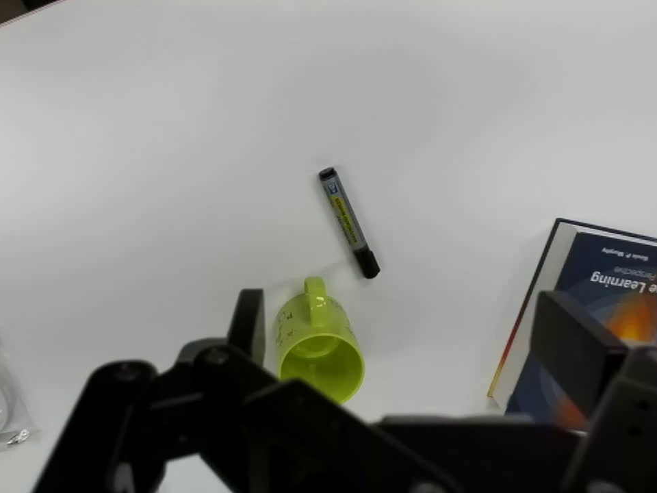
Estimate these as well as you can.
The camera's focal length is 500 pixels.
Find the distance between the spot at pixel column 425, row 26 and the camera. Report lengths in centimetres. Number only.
48.1
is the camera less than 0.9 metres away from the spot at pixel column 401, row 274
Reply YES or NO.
YES
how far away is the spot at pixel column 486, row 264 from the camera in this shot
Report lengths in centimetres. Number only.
57.4
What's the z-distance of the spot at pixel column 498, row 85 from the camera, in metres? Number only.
0.509
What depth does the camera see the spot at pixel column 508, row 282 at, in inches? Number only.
23.1
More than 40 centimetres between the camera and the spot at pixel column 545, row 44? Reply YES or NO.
YES
